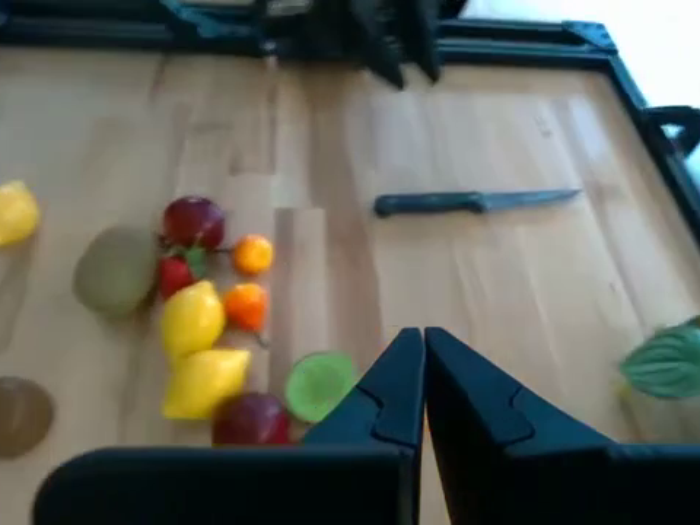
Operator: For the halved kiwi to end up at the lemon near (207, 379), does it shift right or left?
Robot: Left.
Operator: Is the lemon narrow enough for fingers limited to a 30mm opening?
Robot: Nope.
